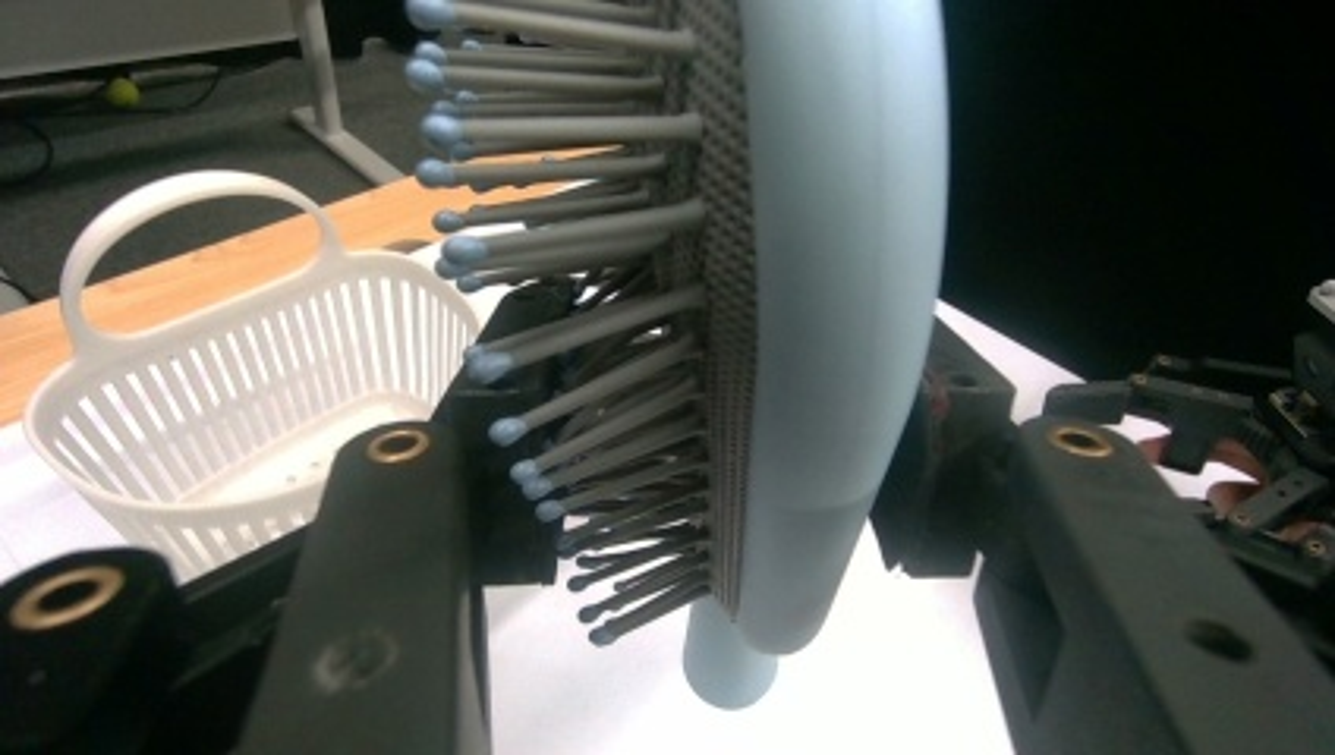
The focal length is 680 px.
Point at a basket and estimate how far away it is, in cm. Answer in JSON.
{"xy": [193, 419], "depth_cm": 25.6}
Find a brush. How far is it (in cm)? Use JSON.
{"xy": [798, 341], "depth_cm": 6.5}
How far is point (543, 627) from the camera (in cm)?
28.2
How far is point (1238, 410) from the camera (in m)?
0.305
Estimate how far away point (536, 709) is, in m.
0.260
